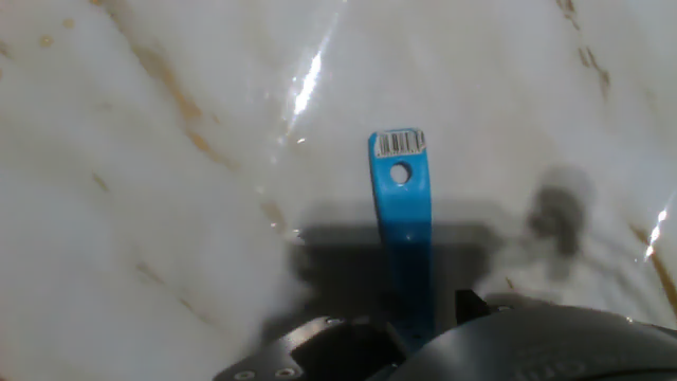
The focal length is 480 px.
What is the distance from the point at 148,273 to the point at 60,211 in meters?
0.049

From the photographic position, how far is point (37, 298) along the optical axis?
225mm

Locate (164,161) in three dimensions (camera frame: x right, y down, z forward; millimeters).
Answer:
(-82, -14, 219)

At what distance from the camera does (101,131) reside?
21.7cm

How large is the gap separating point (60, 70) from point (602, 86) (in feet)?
0.796

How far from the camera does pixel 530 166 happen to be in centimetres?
22.1

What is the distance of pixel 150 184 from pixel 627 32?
8.90 inches

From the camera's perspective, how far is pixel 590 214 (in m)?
0.223

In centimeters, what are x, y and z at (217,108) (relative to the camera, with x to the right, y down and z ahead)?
(-5.8, -3.8, 21.6)

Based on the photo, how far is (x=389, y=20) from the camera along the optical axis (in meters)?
0.213

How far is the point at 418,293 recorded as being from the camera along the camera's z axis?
0.204 meters

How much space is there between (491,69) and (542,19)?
31 millimetres

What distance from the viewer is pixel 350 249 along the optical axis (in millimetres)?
224

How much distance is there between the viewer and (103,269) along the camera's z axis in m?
0.224

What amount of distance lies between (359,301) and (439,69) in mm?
113

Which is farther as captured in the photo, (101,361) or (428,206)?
(101,361)

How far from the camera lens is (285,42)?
213 mm

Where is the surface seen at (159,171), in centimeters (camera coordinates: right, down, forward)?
(-8.5, -0.9, 21.9)

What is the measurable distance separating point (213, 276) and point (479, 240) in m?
0.126
